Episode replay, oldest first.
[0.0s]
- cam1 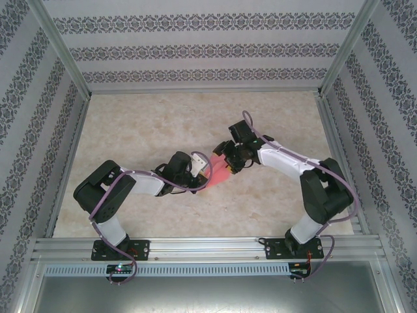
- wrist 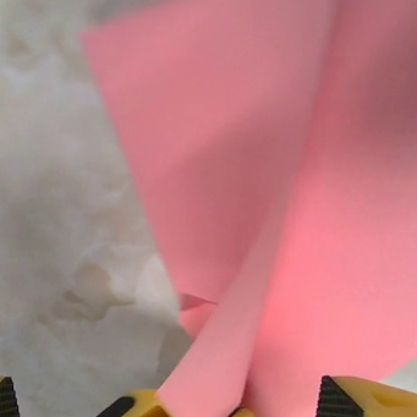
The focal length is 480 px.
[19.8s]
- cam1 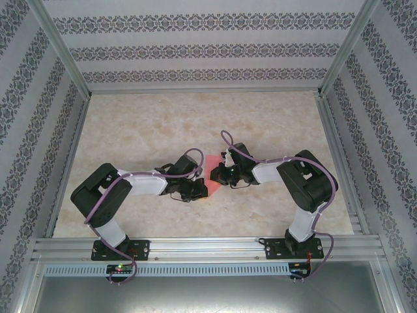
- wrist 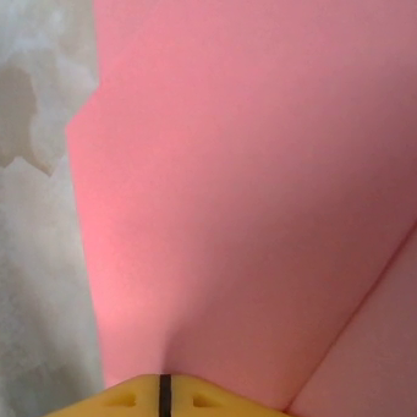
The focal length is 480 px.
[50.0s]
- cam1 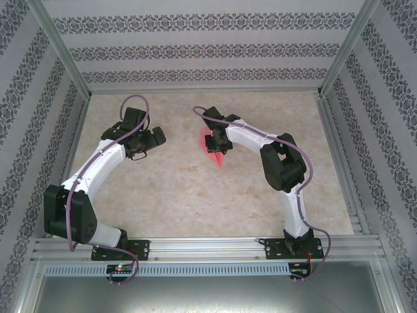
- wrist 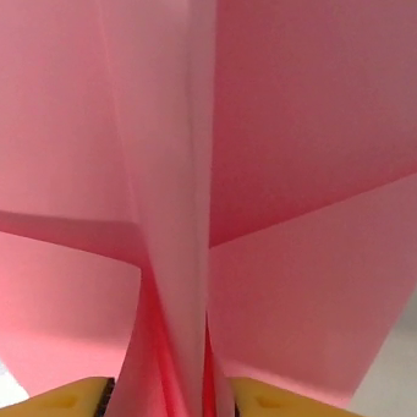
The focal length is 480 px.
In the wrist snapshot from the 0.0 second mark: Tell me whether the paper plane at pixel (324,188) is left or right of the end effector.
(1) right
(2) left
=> 1
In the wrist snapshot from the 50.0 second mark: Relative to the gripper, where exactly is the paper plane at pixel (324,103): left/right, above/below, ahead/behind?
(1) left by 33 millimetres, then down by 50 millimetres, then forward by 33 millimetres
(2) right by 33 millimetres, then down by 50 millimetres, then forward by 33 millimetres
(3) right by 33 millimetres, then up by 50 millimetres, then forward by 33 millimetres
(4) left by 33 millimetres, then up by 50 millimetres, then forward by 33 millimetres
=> 3
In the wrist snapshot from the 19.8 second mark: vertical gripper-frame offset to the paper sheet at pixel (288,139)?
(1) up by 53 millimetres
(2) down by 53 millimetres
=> 1
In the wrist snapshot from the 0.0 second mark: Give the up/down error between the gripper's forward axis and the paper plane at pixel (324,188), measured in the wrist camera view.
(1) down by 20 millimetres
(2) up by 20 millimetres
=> 2
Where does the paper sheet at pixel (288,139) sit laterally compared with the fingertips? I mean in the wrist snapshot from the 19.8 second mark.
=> Right by 17 millimetres.
